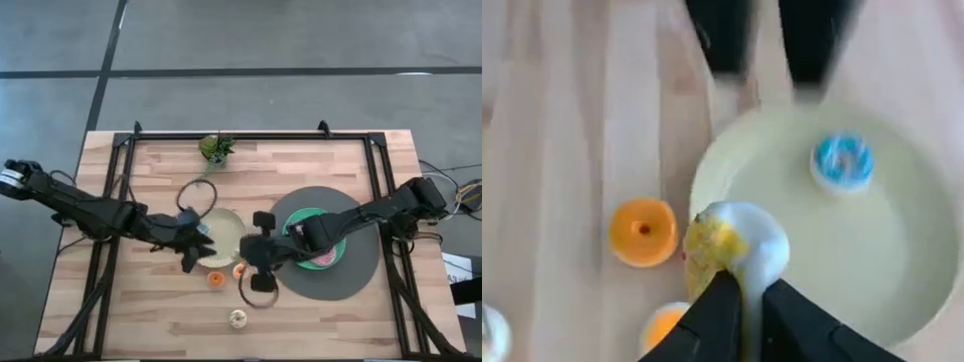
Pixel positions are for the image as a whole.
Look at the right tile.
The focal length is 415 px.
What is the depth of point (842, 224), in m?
0.310
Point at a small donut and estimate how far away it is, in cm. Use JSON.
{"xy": [736, 245], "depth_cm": 9.8}
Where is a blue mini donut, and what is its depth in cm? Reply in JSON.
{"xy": [844, 160], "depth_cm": 30.7}
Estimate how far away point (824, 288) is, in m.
0.291
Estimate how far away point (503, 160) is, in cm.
31.0
